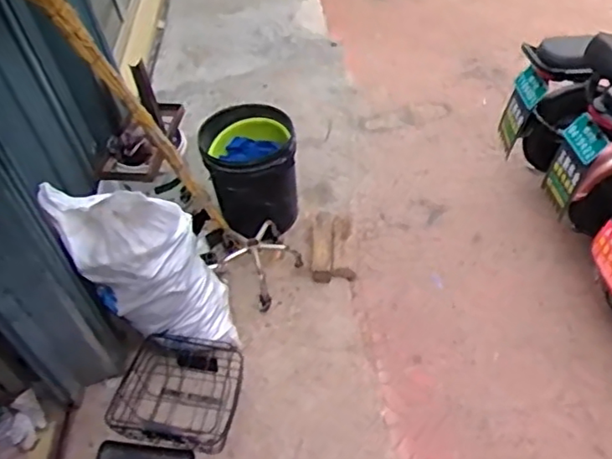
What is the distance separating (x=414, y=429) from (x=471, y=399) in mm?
203

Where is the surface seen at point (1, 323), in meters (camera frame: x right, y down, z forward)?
(-0.818, 0.253, 1.607)

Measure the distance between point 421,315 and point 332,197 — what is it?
0.666m

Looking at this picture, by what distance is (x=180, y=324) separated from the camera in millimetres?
1891

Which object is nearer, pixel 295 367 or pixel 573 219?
pixel 295 367

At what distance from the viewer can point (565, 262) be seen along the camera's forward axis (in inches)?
86.81

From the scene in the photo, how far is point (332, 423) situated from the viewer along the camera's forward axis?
1811 millimetres

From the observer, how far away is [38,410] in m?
1.867

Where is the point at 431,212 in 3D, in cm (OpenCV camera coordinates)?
(51.1, -7.0, 245.7)

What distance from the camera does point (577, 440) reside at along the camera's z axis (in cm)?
175.6

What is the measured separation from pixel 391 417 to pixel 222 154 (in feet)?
3.763

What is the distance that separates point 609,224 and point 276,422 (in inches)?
45.43

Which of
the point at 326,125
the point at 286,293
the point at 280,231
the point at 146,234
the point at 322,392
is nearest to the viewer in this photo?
the point at 146,234

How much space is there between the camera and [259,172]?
83.40 inches

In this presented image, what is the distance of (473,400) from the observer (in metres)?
1.836

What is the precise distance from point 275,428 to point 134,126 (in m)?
1.242

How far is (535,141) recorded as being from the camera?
228.8 centimetres

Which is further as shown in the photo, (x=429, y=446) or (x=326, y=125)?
(x=326, y=125)

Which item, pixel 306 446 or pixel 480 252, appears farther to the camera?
pixel 480 252

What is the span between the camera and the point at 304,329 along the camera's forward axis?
2.094 metres

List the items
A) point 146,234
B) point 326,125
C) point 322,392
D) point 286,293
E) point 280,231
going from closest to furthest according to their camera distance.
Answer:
point 146,234, point 322,392, point 286,293, point 280,231, point 326,125

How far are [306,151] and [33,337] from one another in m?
1.446

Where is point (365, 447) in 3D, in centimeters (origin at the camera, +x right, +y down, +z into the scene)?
(17.1, 62.9, 173.8)
